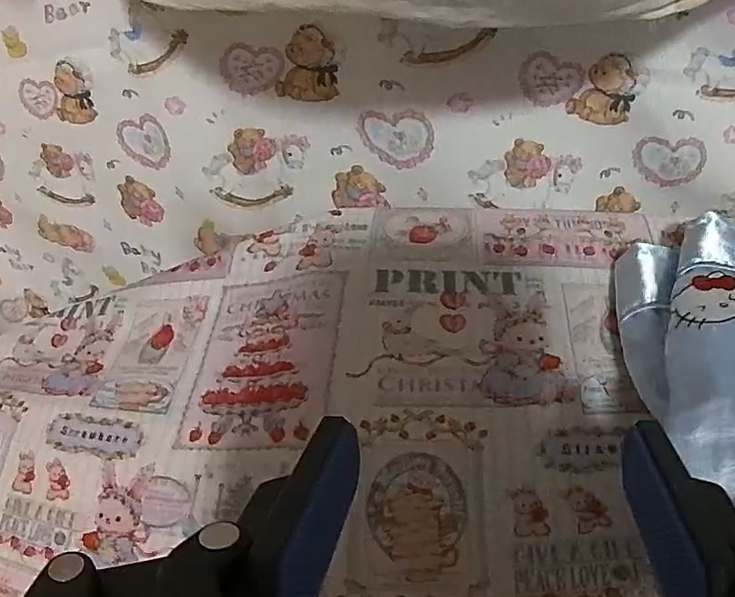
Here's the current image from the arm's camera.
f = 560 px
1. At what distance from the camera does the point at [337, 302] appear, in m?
about 0.198 m
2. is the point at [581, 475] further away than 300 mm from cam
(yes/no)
no
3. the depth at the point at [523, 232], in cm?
about 21.3 cm
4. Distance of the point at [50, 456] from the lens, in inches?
about 6.8 in
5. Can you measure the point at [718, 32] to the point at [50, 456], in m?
about 0.305 m
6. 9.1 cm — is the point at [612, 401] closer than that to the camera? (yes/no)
no
